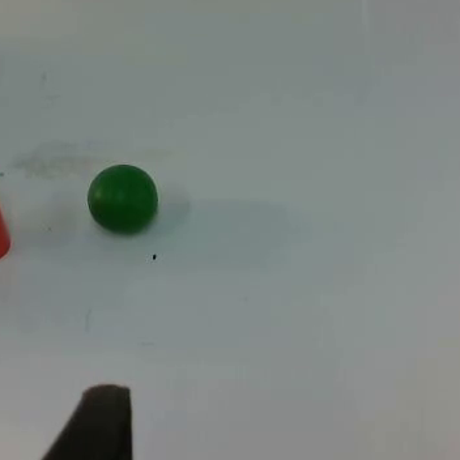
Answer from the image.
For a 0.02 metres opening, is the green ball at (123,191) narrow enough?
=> No.
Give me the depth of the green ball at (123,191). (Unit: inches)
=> Looks like 19.5 inches.
